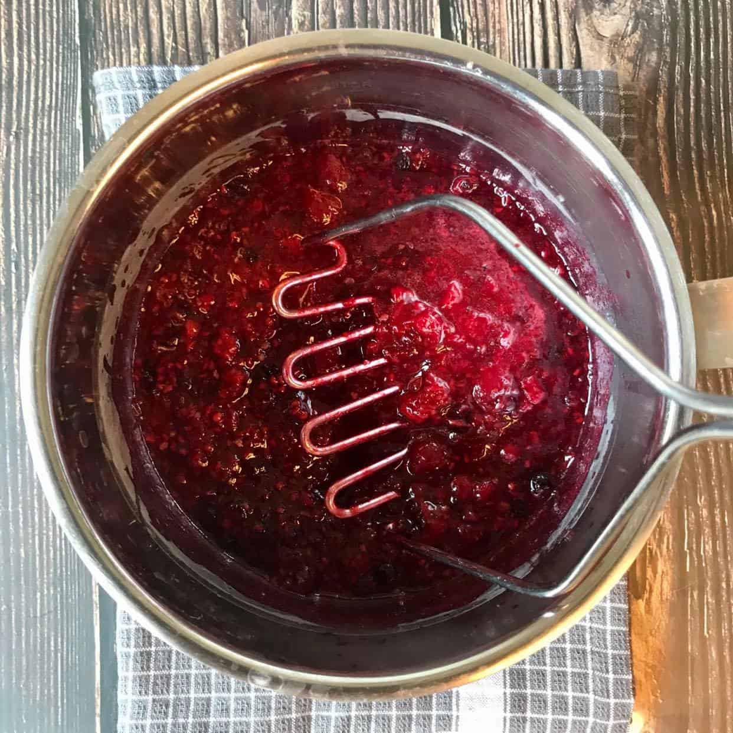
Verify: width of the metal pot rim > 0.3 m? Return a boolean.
false

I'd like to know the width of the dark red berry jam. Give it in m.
0.168 m

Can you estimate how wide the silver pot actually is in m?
0.207 m

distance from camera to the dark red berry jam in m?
0.350 m

